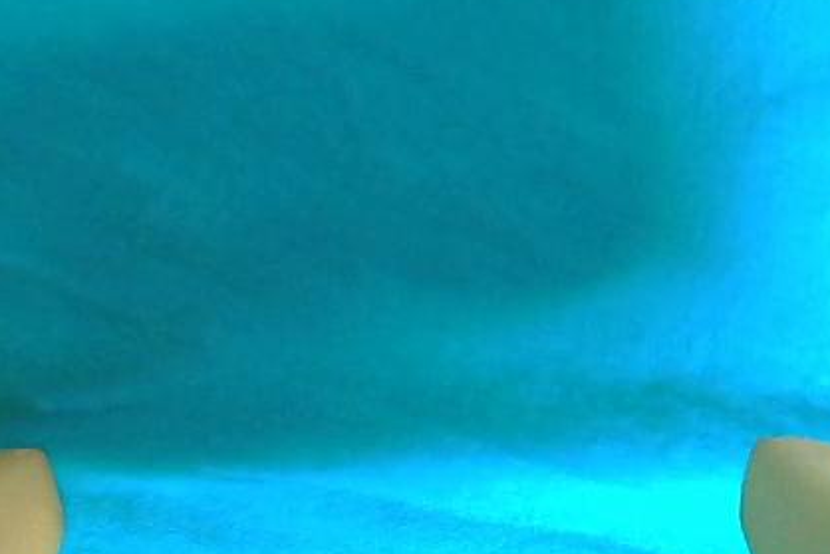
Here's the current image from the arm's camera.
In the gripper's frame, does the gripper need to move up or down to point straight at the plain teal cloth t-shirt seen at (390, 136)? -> up
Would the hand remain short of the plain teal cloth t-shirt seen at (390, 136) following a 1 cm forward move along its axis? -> yes
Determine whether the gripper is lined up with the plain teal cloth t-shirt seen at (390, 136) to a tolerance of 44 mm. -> yes
